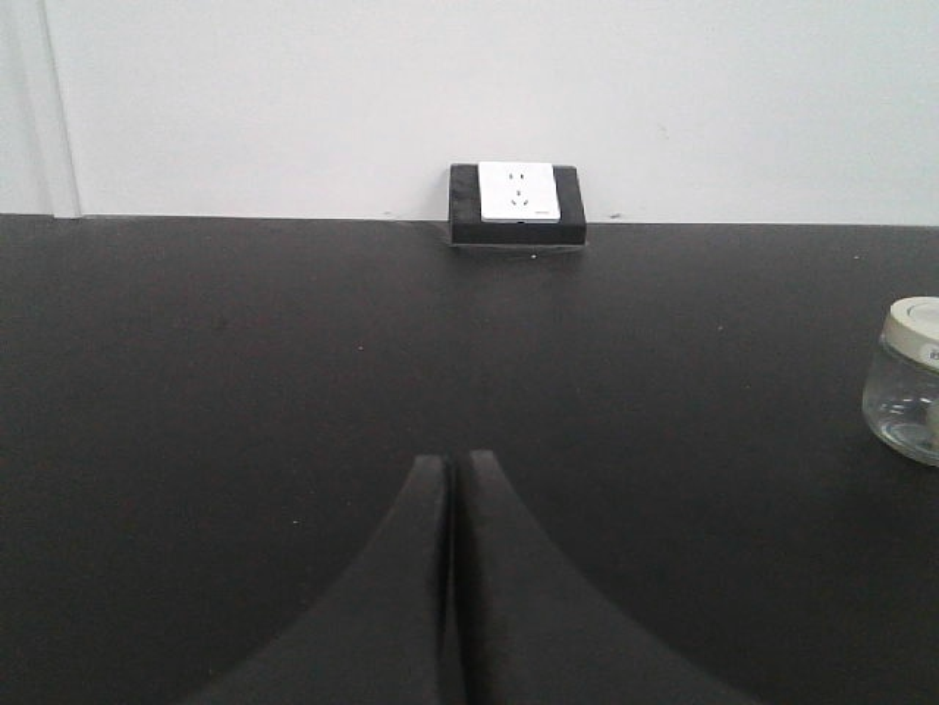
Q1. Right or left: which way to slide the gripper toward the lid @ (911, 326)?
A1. Right

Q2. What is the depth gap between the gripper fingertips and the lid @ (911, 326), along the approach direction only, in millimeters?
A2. 268 mm

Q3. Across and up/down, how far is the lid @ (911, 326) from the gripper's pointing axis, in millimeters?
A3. Right 258 mm, down 80 mm

